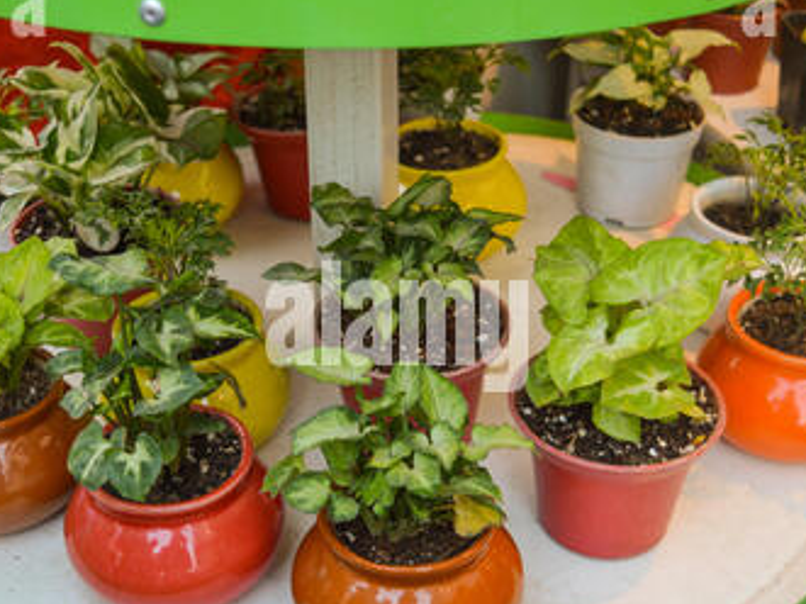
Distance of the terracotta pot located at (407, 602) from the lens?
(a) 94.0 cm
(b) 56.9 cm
a
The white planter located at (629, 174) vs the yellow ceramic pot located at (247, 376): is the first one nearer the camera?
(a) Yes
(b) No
b
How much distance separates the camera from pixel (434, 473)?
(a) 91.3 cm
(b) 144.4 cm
a
